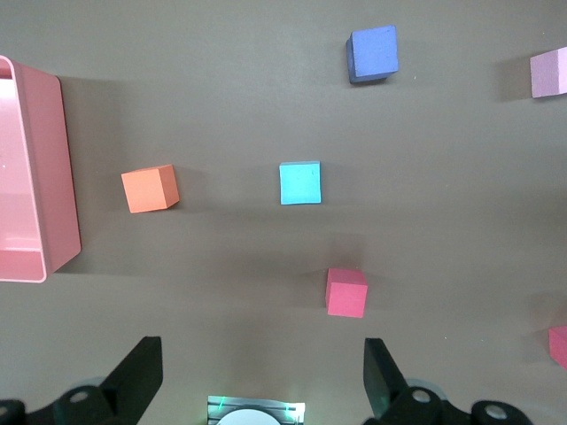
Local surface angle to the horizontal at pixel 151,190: 2°
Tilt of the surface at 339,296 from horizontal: 1°
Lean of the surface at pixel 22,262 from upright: 7°
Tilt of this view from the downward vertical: 15°
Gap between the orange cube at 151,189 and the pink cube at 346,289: 27.6 centimetres
